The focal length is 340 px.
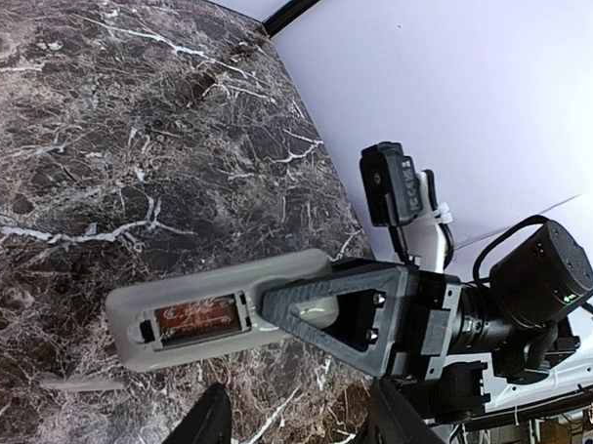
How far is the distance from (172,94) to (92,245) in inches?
8.18

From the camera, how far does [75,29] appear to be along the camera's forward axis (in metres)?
0.261

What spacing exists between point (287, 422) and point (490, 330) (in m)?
0.217

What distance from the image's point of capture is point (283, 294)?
0.571 ft

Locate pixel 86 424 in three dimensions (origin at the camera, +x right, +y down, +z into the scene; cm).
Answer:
(-14.1, 13.8, 16.6)

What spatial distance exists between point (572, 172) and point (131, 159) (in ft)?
2.174

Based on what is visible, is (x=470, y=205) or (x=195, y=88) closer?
(x=195, y=88)

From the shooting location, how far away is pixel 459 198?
57.6 centimetres

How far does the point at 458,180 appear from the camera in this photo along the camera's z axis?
57.0 cm

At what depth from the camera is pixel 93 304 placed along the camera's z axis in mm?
208

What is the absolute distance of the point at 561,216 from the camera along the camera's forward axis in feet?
1.546

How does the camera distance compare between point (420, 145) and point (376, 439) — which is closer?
point (376, 439)

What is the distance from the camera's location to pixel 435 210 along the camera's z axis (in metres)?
0.199

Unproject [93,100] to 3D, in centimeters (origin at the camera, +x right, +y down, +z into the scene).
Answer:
(-19.1, -11.5, 26.1)

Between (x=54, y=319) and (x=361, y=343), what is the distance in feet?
0.663

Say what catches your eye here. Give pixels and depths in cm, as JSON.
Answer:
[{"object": "remote control", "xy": [282, 272], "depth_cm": 18.5}]

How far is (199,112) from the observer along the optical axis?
374 millimetres

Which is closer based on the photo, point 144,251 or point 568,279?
point 568,279
